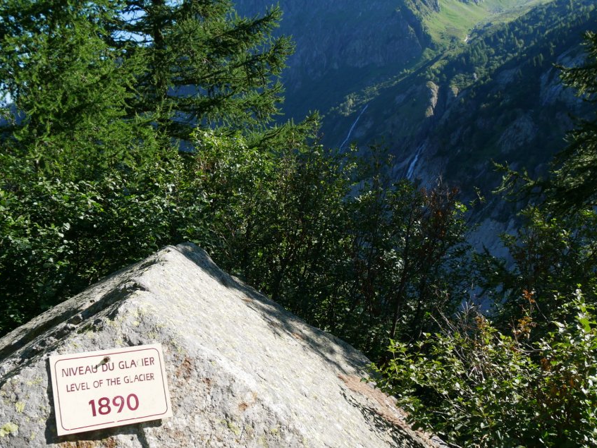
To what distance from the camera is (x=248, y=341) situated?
12.3 ft

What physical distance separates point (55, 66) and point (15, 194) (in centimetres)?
303

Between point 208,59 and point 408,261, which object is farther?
point 208,59

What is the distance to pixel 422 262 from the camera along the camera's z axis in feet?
29.5

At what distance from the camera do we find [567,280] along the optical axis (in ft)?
26.1

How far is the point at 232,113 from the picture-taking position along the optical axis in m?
12.8

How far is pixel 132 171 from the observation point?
732 cm

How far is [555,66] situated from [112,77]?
10312mm

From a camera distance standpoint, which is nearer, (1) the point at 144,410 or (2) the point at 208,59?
(1) the point at 144,410

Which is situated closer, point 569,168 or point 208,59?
point 569,168

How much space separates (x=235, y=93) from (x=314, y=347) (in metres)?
9.17

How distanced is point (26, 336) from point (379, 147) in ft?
24.7

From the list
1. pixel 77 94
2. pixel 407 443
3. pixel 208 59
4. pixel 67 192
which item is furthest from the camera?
pixel 208 59

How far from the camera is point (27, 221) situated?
18.6ft

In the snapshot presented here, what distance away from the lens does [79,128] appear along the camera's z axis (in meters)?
8.27

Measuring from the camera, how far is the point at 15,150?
754 cm

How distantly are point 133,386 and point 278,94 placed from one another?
12.3 metres

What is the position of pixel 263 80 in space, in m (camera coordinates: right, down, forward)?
(-1.02, -4.16, 13.46)

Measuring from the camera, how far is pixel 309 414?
307 cm

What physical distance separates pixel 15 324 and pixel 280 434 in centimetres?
452

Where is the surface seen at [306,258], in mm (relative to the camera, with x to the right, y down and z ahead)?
(166, 728, 9780)

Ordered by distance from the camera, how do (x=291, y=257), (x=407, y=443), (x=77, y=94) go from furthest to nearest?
(x=291, y=257)
(x=77, y=94)
(x=407, y=443)

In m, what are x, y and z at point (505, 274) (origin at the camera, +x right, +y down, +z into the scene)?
(4.16, 1.02, 9.25)
